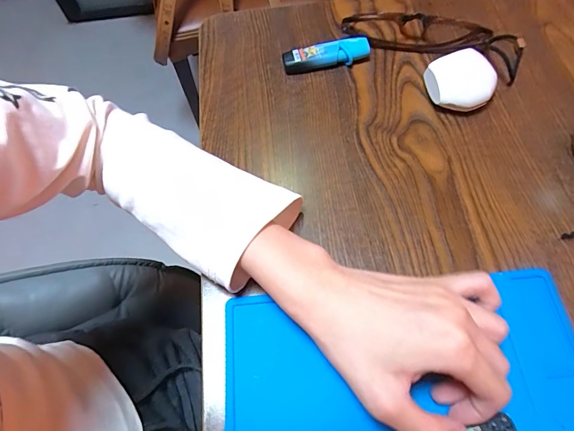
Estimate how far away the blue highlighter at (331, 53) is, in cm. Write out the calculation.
Opposite edges: (282, 63), (371, 48)
True size ≈ 8.7 cm
Apparent size = √((371 - 282)² + (63 - 48)²) = 90 px
Focal length ≈ 380 px
Depth = focal length · true size / apparent size = 380 · 8.7 / 90 = 36.7 cm
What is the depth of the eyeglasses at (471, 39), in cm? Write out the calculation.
Opposite edges: (345, 17), (519, 64)
True size ≈ 17.6 cm
Apparent size = √((519 - 345)² + (64 - 17)²) = 180 px
Depth = focal length · true size / apparent size = 380 · 17.6 / 180 = 37.2 cm
